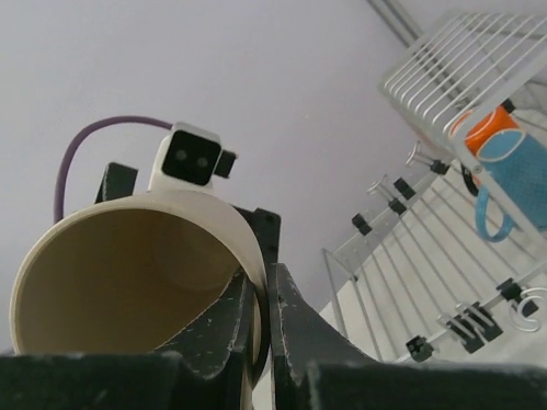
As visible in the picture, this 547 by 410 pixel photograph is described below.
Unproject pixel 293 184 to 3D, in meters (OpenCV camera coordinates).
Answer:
(0.037, -0.038, 0.802)

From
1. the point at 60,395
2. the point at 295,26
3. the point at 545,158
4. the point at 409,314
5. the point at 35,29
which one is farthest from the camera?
the point at 295,26

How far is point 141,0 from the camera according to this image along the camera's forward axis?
0.69 metres

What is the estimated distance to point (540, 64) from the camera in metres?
0.35

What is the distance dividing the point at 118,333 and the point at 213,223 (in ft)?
0.22

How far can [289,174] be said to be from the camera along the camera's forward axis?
79.8cm

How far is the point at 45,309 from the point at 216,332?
76 mm

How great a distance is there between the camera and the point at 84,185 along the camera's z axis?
726mm

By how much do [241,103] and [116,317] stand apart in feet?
2.08

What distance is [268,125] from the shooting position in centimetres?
77.3

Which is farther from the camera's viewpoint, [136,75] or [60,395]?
[136,75]

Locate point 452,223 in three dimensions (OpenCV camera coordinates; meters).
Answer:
(0.273, 0.028, 0.653)

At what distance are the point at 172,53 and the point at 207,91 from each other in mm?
83

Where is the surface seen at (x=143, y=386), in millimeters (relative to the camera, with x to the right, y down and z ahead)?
(-10, 14, 33)

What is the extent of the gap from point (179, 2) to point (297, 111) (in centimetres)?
26.6

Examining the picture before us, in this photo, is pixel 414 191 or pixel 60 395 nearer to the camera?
pixel 60 395

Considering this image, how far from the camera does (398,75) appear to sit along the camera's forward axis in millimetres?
617

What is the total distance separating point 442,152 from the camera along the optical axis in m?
0.69

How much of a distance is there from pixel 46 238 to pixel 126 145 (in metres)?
0.64

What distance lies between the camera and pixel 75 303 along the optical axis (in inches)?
5.70

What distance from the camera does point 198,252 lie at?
0.19 m

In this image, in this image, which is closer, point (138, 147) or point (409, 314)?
point (409, 314)

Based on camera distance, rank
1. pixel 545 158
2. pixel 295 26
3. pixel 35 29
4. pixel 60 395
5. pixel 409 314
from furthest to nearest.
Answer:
pixel 295 26
pixel 35 29
pixel 409 314
pixel 545 158
pixel 60 395
